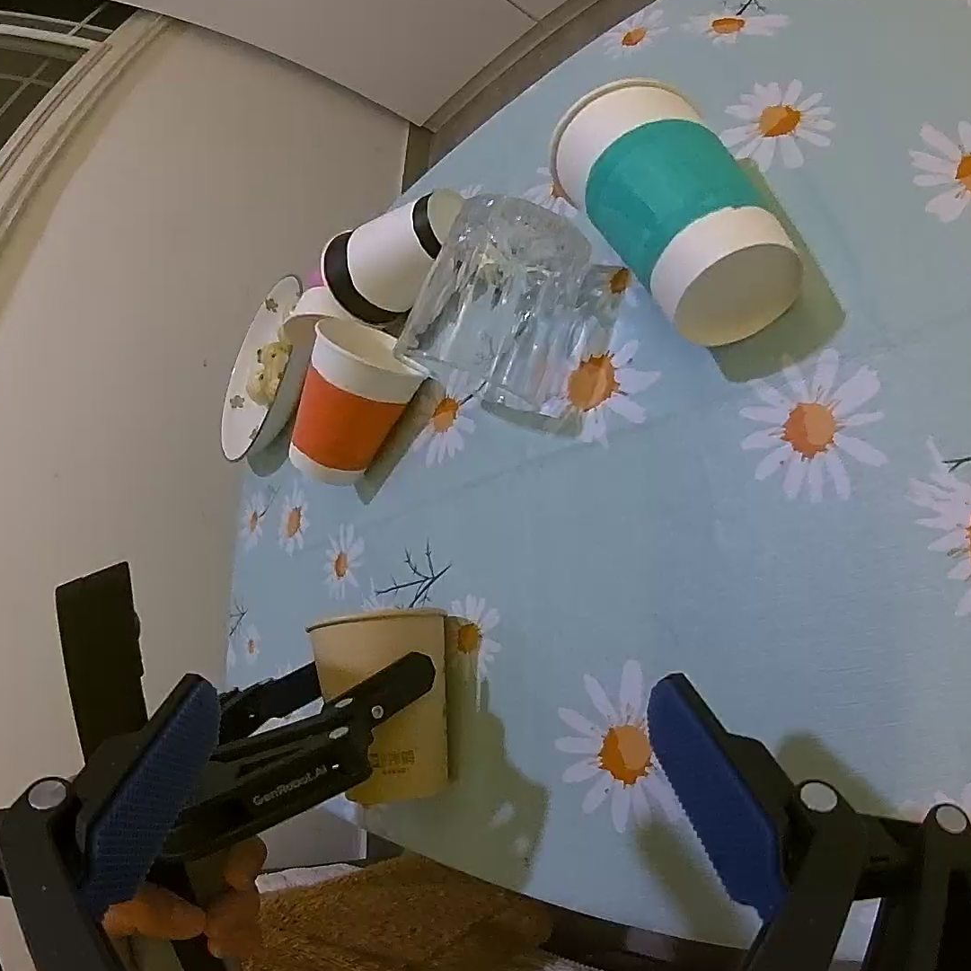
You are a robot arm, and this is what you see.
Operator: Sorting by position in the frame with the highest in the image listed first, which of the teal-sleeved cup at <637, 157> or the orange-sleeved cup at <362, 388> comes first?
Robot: the teal-sleeved cup
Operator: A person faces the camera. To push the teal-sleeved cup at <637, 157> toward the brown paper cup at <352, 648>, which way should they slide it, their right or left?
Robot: right
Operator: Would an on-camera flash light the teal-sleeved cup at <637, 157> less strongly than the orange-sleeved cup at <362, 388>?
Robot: no
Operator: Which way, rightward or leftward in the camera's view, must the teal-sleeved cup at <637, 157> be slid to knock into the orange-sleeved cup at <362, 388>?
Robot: leftward
